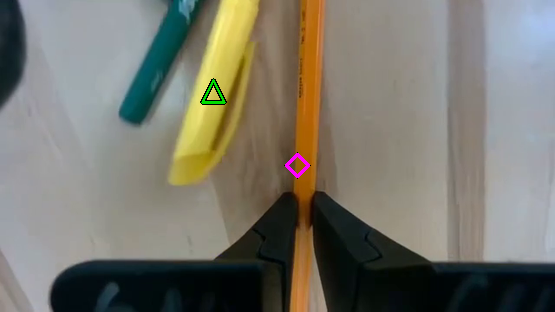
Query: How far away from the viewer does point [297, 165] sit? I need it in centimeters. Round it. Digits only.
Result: 9
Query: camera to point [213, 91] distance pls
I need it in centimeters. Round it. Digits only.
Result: 8
